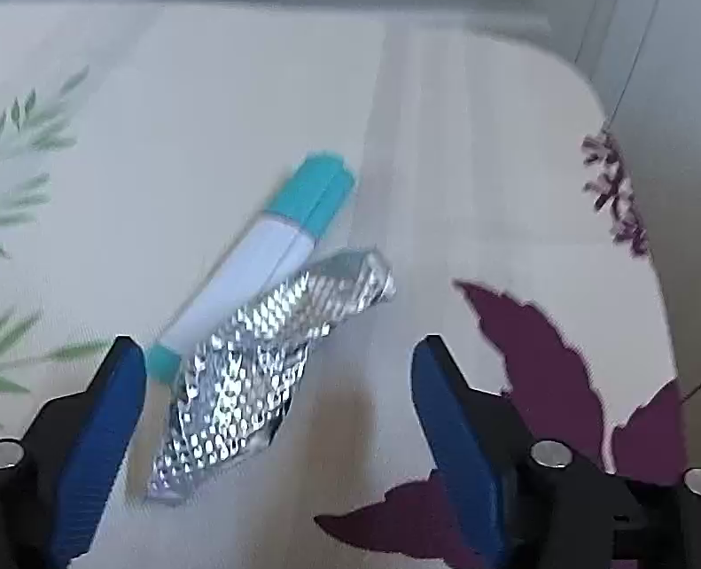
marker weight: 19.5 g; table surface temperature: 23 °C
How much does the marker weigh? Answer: The marker weighs 19.5 g.
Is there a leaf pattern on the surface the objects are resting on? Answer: Yes, the surface is decorated with leaves.
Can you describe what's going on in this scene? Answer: A white and teal marker and a shiny, twisted piece of silver foil lie together on a pale surface printed with green and dark purple leaves. Two black and blue gripper fingers reach in from the lower left and lower right, on either side of the foil.
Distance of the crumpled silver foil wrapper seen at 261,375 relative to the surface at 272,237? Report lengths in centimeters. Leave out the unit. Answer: 4.6
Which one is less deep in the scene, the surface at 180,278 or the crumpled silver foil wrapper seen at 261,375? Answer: crumpled silver foil wrapper seen at 261,375
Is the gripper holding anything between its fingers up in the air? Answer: No, the fingers are open and the items are still lying on the surface.
